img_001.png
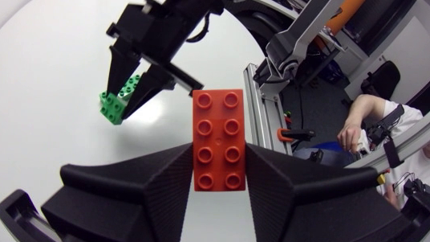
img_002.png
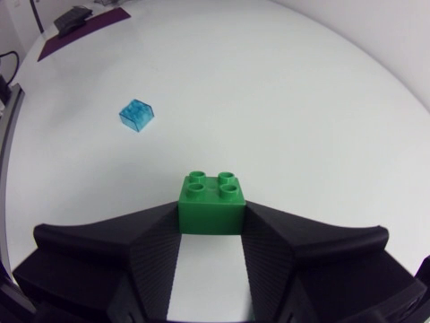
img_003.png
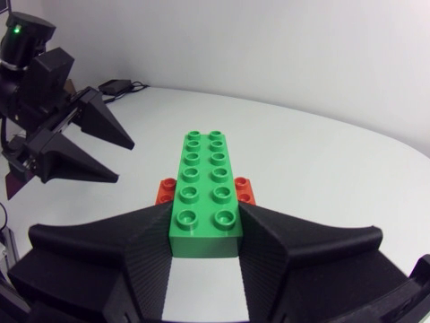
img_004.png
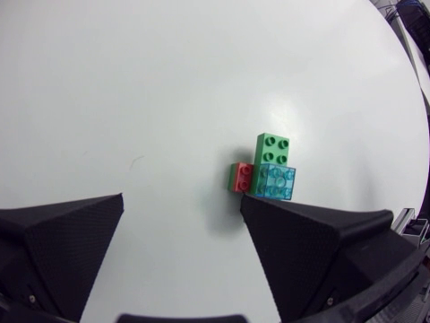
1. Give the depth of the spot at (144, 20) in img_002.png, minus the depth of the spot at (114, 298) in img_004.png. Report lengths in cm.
26.6
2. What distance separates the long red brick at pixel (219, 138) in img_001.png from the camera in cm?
11.3
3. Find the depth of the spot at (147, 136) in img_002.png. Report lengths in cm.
23.8
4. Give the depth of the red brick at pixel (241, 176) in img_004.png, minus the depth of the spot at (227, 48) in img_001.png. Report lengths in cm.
-31.7
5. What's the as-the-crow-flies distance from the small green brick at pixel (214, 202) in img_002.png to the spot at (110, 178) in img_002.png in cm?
16.2
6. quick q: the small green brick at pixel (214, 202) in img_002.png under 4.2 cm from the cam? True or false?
False.
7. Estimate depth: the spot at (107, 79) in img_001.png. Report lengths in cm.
32.5
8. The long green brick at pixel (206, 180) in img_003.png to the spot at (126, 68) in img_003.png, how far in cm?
117.3
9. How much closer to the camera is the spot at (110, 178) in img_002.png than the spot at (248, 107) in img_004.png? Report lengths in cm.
4.6
